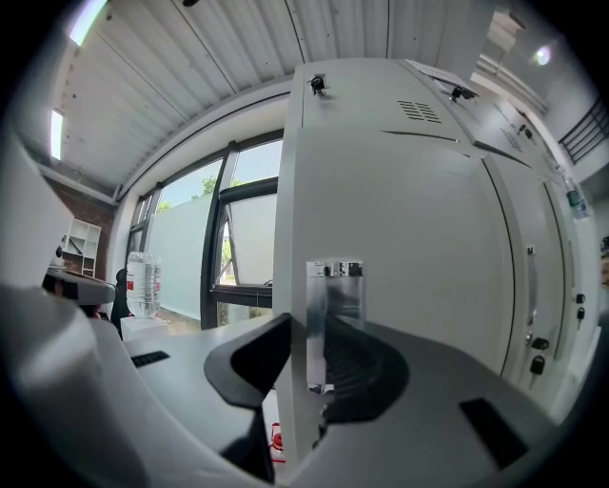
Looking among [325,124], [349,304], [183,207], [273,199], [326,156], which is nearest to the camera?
[349,304]

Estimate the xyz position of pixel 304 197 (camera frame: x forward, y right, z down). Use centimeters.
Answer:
(13.7, -0.3, -4.6)

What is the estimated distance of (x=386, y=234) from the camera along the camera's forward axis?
5.11 inches

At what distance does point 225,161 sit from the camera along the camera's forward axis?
1.19 metres

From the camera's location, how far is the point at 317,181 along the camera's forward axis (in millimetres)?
139

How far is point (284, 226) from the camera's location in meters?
0.16

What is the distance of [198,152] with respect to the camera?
130.2 centimetres

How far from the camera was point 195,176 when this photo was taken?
1.42 metres

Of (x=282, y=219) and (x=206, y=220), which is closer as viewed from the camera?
(x=282, y=219)

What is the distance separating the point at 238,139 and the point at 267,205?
0.92m

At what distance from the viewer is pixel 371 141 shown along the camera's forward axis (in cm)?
14.3

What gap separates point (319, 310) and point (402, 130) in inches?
10.07

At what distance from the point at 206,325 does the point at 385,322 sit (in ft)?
4.27

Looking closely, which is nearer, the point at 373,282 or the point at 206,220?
the point at 373,282

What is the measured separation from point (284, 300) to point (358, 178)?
14.6cm

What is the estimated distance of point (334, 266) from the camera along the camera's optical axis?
4.73 inches

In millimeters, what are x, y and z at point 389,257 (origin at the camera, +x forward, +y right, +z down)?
(124, 77, 13)

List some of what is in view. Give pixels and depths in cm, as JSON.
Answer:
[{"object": "door", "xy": [408, 249], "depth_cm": 12.2}, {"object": "metal handle", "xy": [333, 306], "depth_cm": 11.4}]
